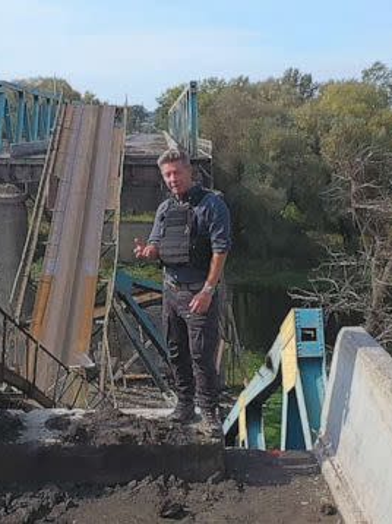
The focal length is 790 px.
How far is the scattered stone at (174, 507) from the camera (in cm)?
396.9
